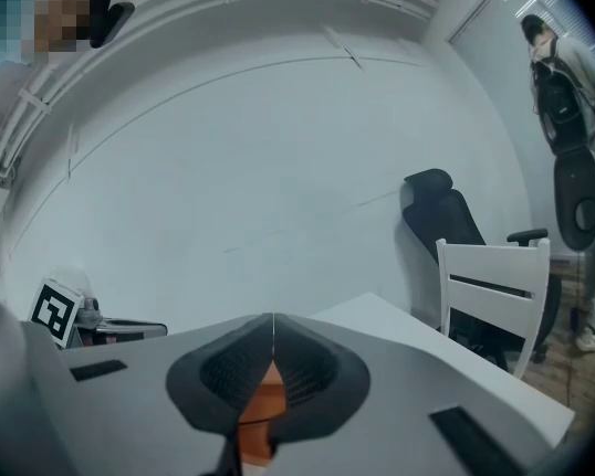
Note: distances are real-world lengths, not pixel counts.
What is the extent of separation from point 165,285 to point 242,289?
1.419ft

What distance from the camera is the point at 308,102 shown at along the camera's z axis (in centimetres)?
81.0

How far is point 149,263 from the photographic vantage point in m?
0.701

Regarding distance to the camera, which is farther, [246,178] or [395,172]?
[395,172]

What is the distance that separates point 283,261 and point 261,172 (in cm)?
44.8

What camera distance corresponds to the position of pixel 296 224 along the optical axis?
31.38 inches

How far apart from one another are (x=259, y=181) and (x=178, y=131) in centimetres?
59.7

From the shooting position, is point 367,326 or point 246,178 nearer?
point 367,326

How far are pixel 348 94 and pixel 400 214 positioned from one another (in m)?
0.811

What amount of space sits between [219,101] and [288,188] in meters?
0.699

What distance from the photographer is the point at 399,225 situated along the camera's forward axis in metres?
0.870

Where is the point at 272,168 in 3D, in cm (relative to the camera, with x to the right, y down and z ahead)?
(-12.0, -34.7, 78.4)

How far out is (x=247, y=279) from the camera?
76.6 centimetres

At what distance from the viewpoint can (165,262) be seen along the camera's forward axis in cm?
71.3

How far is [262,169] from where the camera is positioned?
778mm

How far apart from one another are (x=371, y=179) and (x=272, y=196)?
53.6 cm

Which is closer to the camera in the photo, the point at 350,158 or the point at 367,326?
the point at 367,326

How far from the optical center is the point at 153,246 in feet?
2.309

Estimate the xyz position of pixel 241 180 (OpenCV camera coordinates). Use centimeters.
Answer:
(-27.2, -28.4, 76.5)

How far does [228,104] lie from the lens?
0.752m

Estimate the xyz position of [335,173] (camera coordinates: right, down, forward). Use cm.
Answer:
(20.1, -32.8, 82.4)
